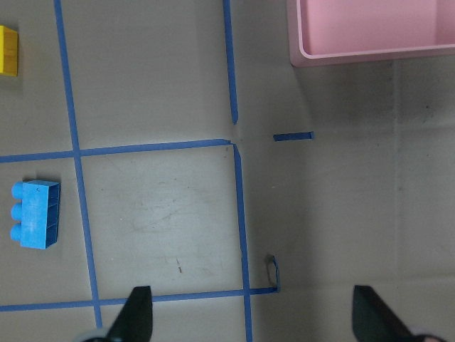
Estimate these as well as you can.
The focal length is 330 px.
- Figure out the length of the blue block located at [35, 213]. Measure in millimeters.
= 100
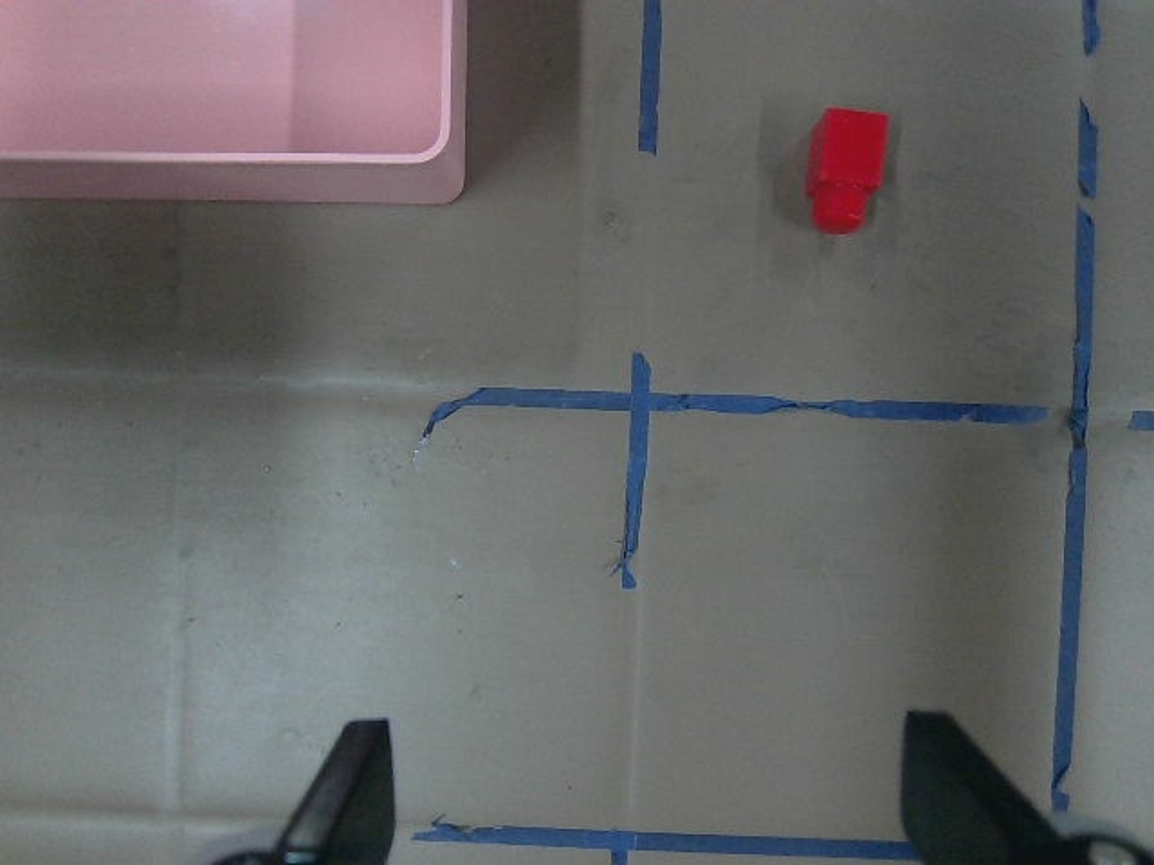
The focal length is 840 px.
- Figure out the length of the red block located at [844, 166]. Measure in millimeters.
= 61
